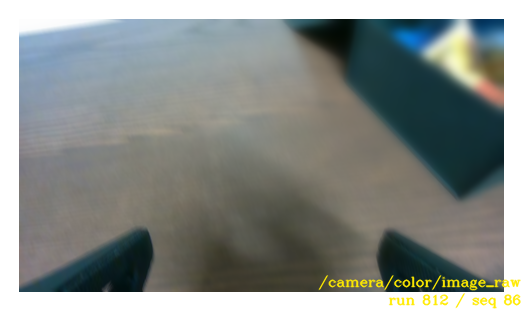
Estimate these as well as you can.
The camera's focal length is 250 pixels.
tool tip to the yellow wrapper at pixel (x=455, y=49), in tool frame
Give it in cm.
right by 19.1; up by 6.1; forward by 19.5
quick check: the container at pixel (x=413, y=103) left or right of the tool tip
right
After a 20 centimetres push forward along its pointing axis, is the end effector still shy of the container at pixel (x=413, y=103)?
No.
